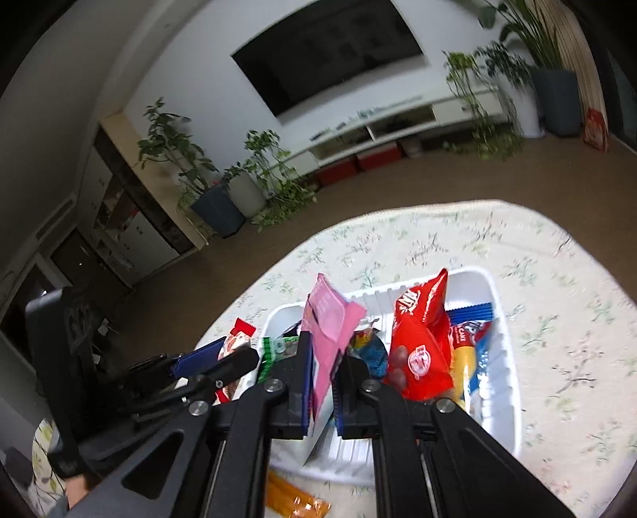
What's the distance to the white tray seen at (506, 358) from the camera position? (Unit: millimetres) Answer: 136 mm
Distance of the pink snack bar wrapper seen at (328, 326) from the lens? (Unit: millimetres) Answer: 99 mm
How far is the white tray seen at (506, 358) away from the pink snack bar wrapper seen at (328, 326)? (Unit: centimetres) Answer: 14.7 cm
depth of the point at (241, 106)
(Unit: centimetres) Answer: 170.0 cm
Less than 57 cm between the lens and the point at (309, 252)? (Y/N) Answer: Y
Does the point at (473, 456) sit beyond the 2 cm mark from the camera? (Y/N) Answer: Y
